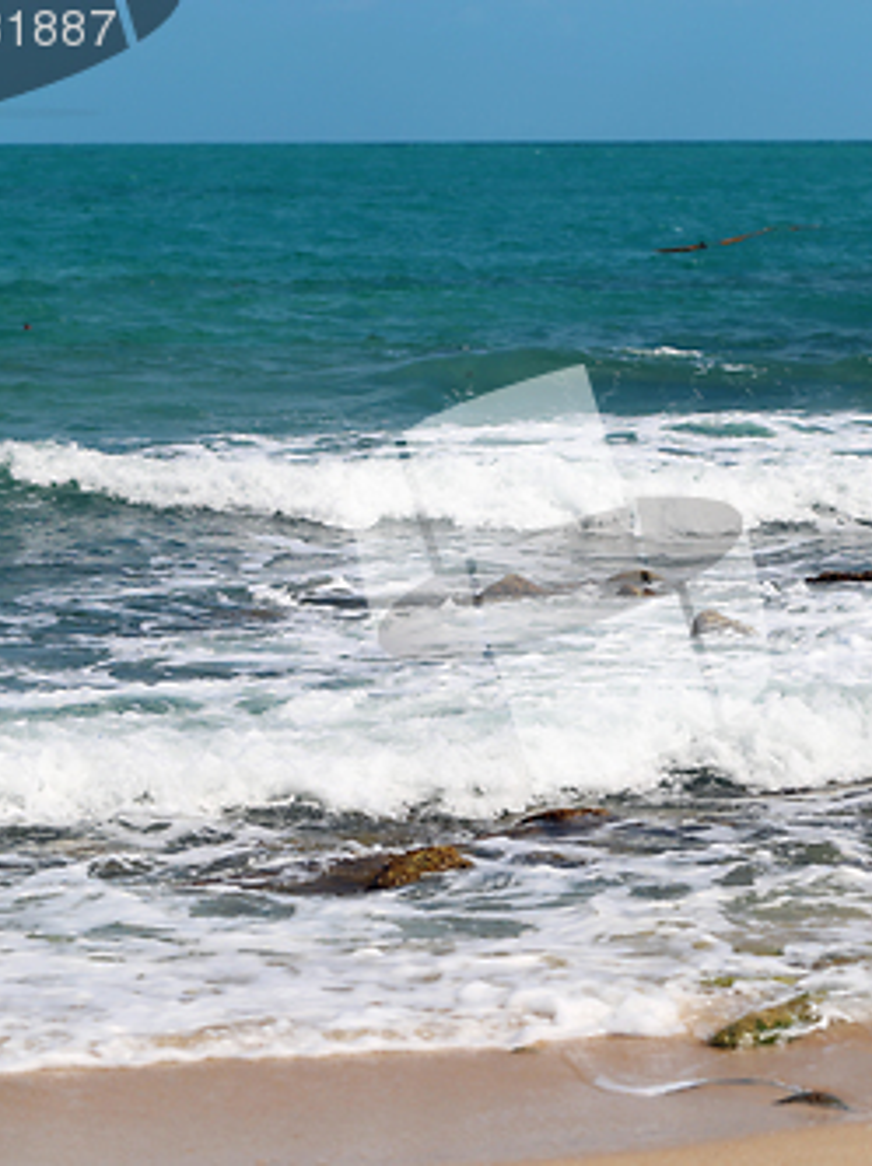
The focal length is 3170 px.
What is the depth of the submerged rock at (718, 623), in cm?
2040.6
